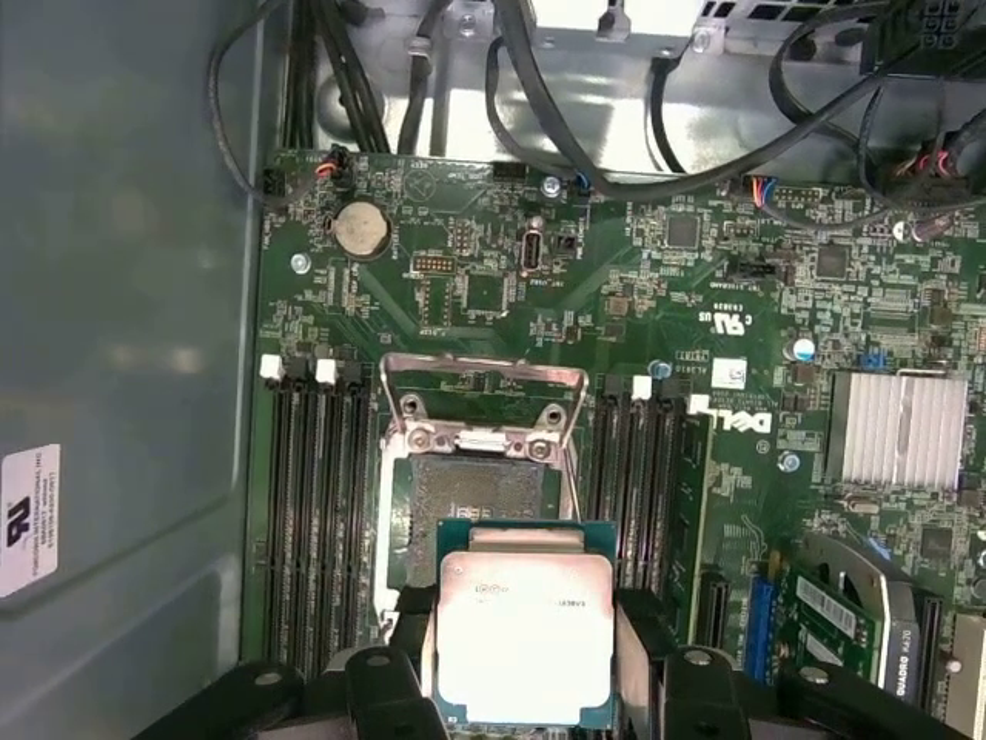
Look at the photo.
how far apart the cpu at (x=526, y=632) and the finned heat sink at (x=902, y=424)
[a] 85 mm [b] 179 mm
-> [b] 179 mm
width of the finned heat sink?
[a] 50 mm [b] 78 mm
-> [a] 50 mm
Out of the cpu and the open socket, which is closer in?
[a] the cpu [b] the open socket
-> [a] the cpu
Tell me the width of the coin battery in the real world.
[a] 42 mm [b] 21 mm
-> [b] 21 mm
